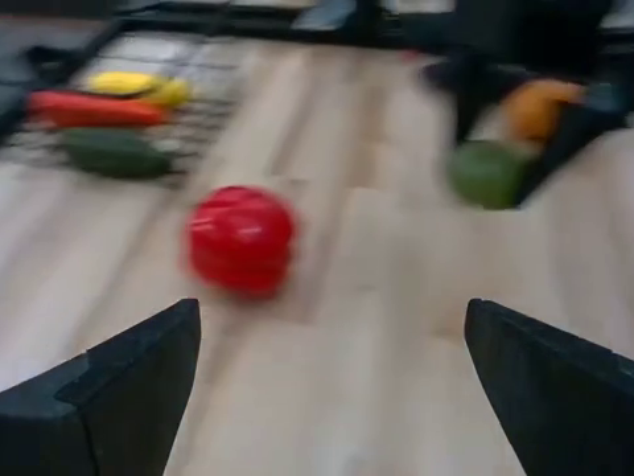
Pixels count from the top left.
### What sign is the green lime's horizontal offset from centre if leftward counts as positive, positive or negative?
a. negative b. positive
a. negative

### If I poke the left side of the green lime, as seen in the image, does it move closer to the red pepper at pixel (242,229)?
a. no b. yes
a. no

